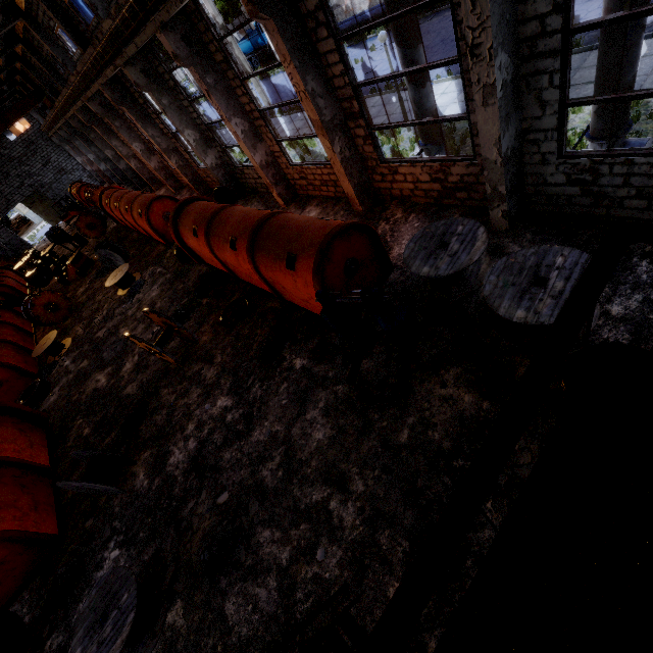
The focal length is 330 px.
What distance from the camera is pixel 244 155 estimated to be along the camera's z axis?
2183 centimetres

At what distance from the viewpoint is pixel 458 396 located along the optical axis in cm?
605

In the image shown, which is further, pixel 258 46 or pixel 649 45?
pixel 258 46

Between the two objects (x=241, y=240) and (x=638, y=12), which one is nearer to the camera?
(x=638, y=12)

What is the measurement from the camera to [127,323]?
14.6 metres

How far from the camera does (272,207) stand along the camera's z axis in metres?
14.4

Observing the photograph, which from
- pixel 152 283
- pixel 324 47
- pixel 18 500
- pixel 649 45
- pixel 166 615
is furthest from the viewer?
pixel 152 283

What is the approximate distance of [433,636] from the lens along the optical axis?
445 centimetres

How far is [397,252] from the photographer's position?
8.98m

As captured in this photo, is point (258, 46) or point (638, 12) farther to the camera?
point (258, 46)

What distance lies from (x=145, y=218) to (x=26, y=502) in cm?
1265

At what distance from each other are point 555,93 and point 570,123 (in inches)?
206

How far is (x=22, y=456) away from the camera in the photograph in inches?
411

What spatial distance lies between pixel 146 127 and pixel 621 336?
834 inches

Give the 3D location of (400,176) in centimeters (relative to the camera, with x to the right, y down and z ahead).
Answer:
(212, -431, 934)

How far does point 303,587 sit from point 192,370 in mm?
6934

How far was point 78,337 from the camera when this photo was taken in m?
16.6

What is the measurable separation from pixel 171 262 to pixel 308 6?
12320 millimetres

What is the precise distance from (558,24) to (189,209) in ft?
38.6

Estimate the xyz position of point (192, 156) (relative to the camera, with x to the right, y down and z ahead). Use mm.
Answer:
(-7474, -9463, 18188)

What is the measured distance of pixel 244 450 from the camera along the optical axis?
25.2 ft

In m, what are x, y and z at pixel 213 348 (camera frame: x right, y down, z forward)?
(-3.64, 0.71, 10.55)

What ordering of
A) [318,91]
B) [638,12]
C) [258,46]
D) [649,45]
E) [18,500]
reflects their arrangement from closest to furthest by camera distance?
1. [638,12]
2. [318,91]
3. [18,500]
4. [649,45]
5. [258,46]
